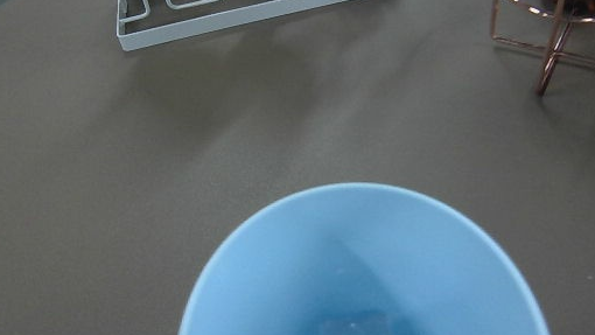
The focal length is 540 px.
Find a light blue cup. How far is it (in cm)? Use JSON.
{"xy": [335, 251], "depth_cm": 15.8}
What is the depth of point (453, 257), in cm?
14.5
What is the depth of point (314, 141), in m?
0.329
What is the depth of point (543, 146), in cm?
30.7
